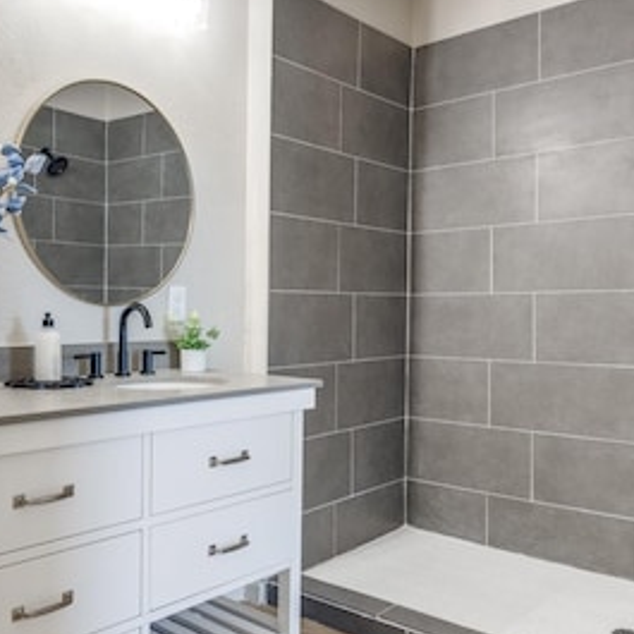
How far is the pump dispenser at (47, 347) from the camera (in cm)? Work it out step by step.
Edges: (47, 311), (47, 383)
Real span ≈ 19.1 cm
Apparent span = 383 - 311 = 72 px
Focal length ≈ 740 px
Depth = focal length * real span / apparent span = 740 * 19.1 / 72 = 196.3 cm
